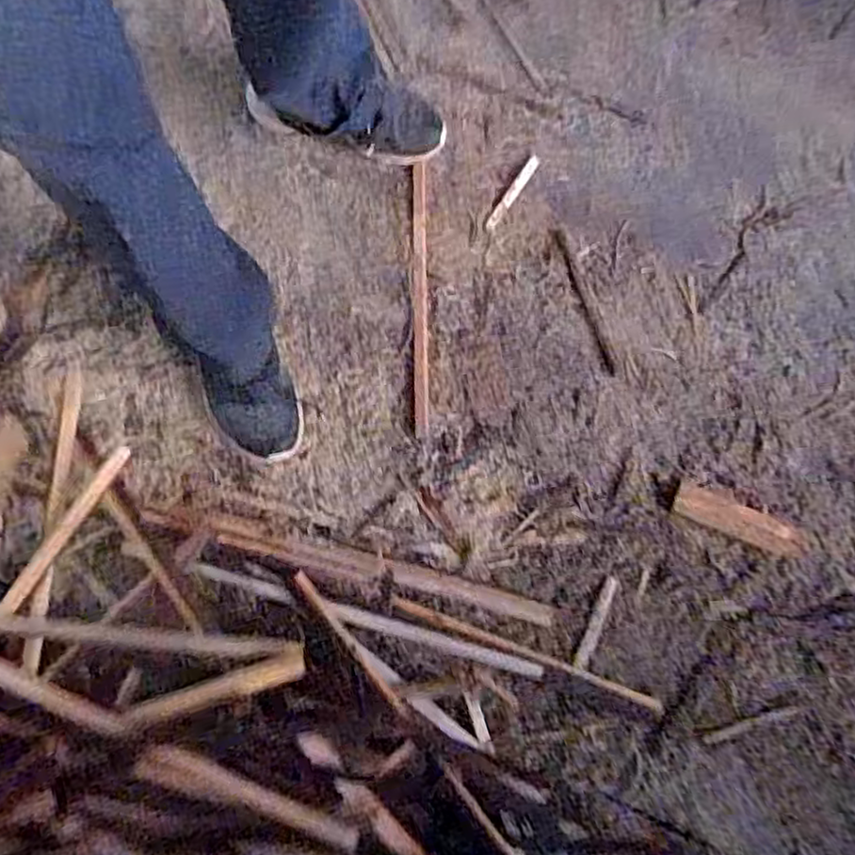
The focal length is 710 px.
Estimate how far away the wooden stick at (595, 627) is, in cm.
82.9
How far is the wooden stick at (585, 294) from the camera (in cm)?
94.5
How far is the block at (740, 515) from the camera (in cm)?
85.4
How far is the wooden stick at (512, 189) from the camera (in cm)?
98.3
